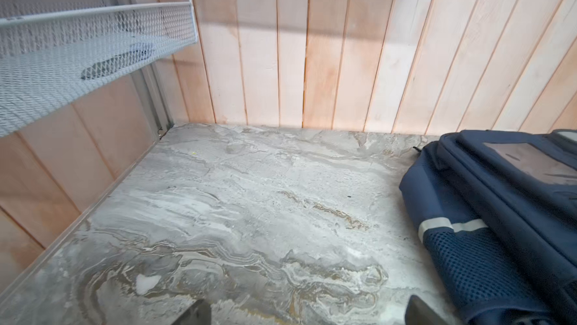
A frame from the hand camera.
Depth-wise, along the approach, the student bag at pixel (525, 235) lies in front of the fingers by 7.3 cm.
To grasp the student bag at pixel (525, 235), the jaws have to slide right.
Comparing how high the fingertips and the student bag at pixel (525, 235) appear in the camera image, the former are lower.
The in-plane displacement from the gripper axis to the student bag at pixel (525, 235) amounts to 17.3 cm to the right and 2.4 cm down.
